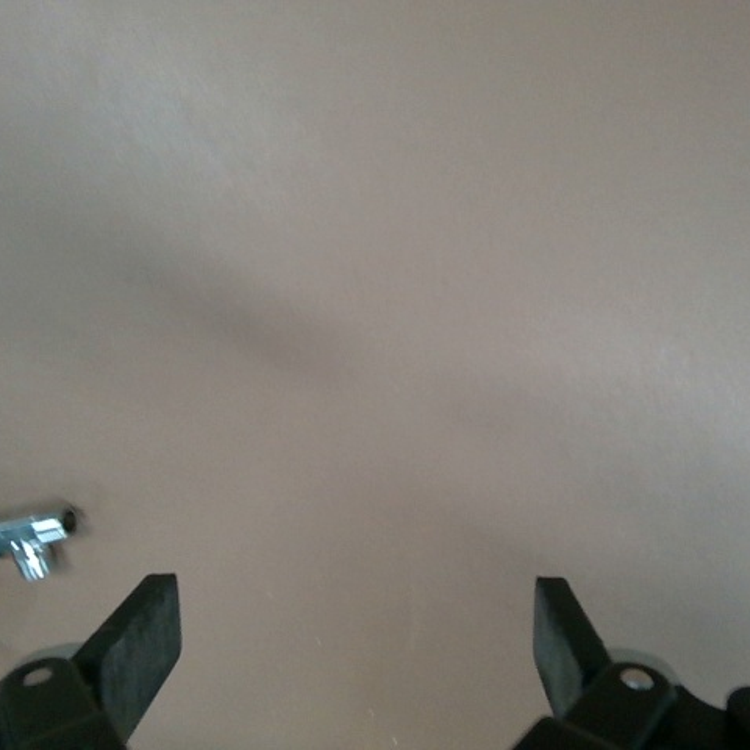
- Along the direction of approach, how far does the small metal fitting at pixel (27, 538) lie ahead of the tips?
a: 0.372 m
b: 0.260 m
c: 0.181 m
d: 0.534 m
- c
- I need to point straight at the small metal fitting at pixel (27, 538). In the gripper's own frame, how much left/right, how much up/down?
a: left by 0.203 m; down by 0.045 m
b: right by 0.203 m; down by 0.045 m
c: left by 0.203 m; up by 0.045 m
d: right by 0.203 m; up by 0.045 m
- a
